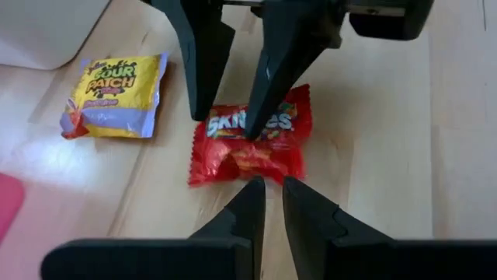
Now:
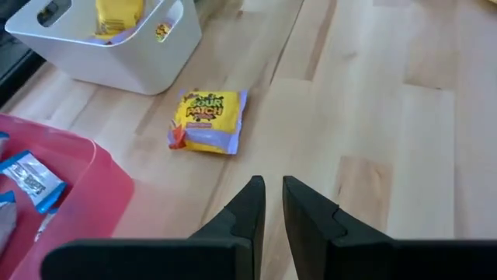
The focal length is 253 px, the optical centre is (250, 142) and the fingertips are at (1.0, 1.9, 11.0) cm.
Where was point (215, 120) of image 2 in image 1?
[124, 94]
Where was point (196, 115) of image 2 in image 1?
[98, 90]
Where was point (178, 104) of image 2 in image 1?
[80, 78]
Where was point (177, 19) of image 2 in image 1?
out of view
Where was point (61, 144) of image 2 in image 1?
out of view
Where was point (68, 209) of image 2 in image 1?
out of view
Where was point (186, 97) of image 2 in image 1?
[92, 68]
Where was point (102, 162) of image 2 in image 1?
out of view
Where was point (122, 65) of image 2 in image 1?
out of view
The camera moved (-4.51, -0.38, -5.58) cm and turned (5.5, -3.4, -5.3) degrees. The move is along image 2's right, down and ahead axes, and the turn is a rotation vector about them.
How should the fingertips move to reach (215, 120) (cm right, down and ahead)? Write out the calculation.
Match in image 1: (124, 94)
Lens distortion: small
Corrected for the turn = (124, 94) rotated by (-5.5, 3.4, 5.3) degrees = (148, 109)
Disparity in x = 148 - 215 = -67 px
Pixels from centre = 148 - 250 = -102 px
Depth = (focal length · move right - pixels from centre · move ahead) / disparity = (253 · (-4.51) - (-102) · (-5.58)) / (-67) = (-1141.03 - 569.16) / (-67) = -1710.19 / (-67) = 25.5 cm
Right of the camera = (x - centre x) · depth / focal length = (215 - 250) · 25.5 / 253 = -3.5 cm
Down from the camera = (y - centre y) · depth / focal length = (120 - 142) · 25.5 / 253 = -2.2 cm
From the fingertips = (right, down, depth) - fingertips = (-3.5, -2.2, 25.5) - (1.0, 1.9, 11.0) = (-4.5, -4.1, 14.5) cm
Would the fingertips close on that exact spot? no
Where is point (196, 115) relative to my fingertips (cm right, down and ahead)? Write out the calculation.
Match in image 1: (98, 90)
Lens distortion: small
Corrected for the turn = (98, 90) rotated by (-5.5, 3.4, 5.3) degrees = (124, 104)
Disparity in x = 124 - 196 = -72 px
Pixels from centre = 124 - 250 = -126 px
Depth = (focal length · move right - pixels from centre · move ahead) / disparity = (253 · (-4.51) - (-126) · (-5.58)) / (-72) = (-1141.03 - 703.08) / (-72) = -1844.11 / (-72) = 25.6 cm
Right of the camera = (x - centre x) · depth / focal length = (196 - 250) · 25.6 / 253 = -5.5 cm
Down from the camera = (y - centre y) · depth / focal length = (115 - 142) · 25.6 / 253 = -2.7 cm
From the fingertips = (right, down, depth) - fingertips = (-5.5, -2.7, 25.6) - (1.0, 1.9, 11.0) = (-6.5, -4.6, 14.6) cm
Would the fingertips close on that exact spot? no
